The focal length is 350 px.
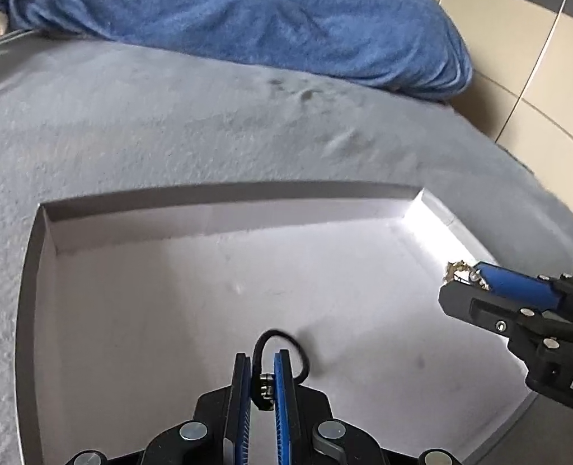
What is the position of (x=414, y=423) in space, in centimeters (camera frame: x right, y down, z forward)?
(6.9, 9.7, 15.1)

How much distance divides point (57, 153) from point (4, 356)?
197 mm

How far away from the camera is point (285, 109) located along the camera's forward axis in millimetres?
458

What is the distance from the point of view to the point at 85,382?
4.75 inches

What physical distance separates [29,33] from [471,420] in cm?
93.9

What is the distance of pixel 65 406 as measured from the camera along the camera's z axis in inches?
4.22

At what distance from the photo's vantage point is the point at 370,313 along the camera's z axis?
0.204 meters

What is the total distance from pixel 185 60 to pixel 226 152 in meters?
0.378

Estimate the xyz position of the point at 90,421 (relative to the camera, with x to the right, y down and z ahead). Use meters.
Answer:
(-0.080, 0.075, 0.108)

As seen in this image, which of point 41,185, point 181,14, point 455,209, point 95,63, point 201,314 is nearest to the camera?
point 201,314

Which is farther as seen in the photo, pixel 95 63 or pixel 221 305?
pixel 95 63

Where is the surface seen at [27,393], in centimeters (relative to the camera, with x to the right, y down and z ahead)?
(-8.8, 5.2, 8.3)

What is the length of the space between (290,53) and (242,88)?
1.236 feet

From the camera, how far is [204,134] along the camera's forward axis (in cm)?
33.7

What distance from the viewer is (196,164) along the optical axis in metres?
0.288

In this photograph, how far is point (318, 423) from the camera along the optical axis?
0.253 feet

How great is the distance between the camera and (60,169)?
0.233 meters

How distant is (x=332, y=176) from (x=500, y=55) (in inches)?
62.37

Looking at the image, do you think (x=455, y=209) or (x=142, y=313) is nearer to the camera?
(x=142, y=313)

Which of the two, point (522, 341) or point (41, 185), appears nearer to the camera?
point (522, 341)

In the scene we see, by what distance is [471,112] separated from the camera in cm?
148.2

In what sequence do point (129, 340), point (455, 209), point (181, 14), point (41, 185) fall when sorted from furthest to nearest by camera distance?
point (181, 14)
point (455, 209)
point (41, 185)
point (129, 340)

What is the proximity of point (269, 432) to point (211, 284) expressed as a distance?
0.088m
